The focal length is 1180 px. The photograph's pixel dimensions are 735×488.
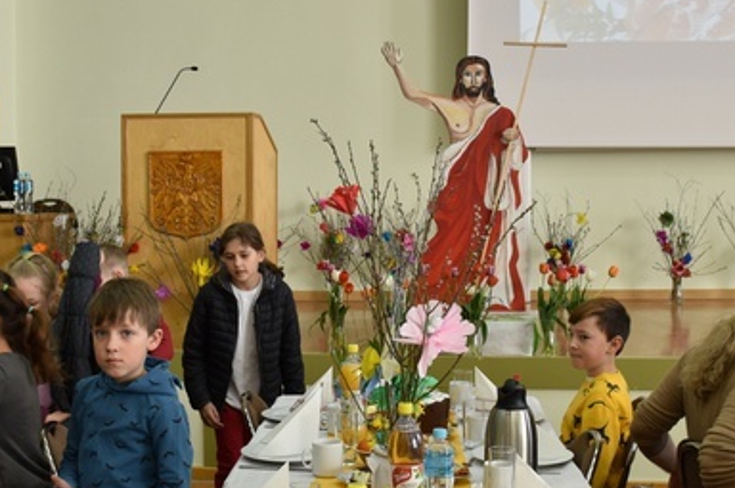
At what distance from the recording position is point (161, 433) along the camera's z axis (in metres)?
2.93

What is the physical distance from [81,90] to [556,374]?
5208mm

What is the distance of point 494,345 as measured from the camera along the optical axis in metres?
6.61

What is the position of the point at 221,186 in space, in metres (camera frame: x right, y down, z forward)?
(-0.81, -0.32, 6.50)

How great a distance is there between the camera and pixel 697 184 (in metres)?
9.30

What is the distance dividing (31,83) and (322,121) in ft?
7.81

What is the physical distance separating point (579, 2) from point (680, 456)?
6593 millimetres

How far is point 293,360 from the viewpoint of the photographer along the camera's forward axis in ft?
17.0

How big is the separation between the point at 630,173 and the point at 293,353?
492cm

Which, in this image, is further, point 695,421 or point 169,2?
point 169,2

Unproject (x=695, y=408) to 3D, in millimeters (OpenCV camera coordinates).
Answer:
(896, 450, 3232)

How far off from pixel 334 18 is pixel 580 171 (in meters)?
2.30

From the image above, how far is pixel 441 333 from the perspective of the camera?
8.20 ft

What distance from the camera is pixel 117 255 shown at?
5080 millimetres

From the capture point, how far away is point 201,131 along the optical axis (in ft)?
21.5

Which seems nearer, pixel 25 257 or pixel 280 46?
pixel 25 257

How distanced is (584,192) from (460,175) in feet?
5.10

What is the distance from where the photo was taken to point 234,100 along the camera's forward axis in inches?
370

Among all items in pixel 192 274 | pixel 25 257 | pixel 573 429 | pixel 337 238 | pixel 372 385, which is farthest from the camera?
pixel 337 238

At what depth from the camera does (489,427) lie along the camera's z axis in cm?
302

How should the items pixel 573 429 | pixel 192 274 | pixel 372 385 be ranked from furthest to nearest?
pixel 192 274
pixel 573 429
pixel 372 385

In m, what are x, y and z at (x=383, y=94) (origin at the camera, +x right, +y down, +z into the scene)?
(0.13, -1.18, 9.37)

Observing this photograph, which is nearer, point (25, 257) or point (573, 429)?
point (573, 429)
